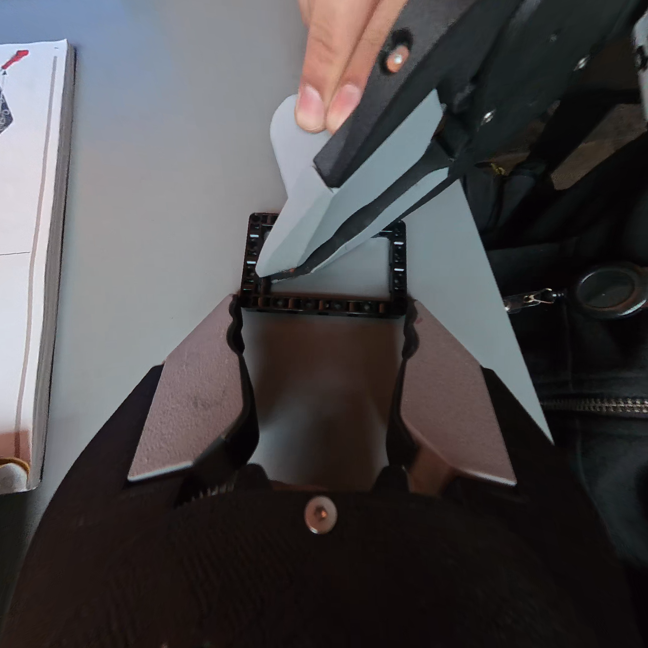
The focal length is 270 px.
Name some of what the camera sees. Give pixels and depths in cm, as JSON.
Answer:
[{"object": "white instruction booklet", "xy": [27, 245], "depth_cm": 15.0}]

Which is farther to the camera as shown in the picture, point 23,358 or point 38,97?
point 38,97

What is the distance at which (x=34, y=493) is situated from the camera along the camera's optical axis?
0.421ft

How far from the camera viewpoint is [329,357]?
14.5cm

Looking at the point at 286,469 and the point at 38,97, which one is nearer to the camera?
the point at 286,469

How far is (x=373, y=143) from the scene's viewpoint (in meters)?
0.084

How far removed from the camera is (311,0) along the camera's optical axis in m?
0.094

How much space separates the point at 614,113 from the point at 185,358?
1723 millimetres

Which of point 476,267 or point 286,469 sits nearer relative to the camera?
point 286,469

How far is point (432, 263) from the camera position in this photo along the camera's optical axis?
0.158 m

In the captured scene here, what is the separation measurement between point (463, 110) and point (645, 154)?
17.9cm

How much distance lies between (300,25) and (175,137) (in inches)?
4.89

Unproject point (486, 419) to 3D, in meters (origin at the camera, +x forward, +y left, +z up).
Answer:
(0.072, -0.043, -0.025)

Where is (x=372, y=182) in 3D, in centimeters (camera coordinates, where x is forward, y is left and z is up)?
(10.3, -1.9, 5.3)

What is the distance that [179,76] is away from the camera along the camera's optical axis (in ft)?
0.601

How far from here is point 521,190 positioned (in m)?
0.263

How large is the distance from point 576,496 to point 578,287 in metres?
0.147

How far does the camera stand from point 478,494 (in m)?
0.056
